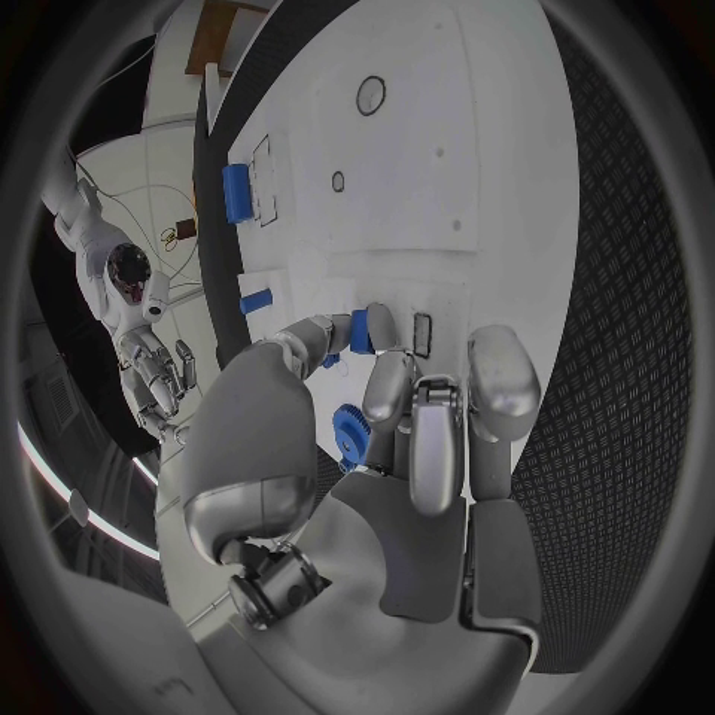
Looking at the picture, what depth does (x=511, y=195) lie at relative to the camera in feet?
0.211

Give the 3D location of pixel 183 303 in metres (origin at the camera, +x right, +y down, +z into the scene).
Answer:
(-1.228, -0.307, 1.061)

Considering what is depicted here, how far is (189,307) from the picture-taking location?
1103 mm

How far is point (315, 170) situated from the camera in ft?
0.415

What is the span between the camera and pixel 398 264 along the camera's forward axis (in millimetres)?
114

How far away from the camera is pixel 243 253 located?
0.848 ft

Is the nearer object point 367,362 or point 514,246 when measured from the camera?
point 514,246

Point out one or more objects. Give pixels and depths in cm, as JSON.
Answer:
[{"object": "gear", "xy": [352, 435], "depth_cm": 17.0}]

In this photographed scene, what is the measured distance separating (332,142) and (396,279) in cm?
9.1

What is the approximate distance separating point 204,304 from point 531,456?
1.689m

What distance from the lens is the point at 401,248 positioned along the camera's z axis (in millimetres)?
105

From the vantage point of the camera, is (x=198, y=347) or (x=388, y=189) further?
(x=198, y=347)

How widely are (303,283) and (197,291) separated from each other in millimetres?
1479

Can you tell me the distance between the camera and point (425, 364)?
0.121m

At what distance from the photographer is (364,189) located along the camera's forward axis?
0.350ft

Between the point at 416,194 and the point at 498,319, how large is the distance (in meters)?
0.066

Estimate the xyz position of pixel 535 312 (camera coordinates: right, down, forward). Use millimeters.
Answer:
(84, -18, 74)

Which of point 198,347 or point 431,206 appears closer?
point 431,206
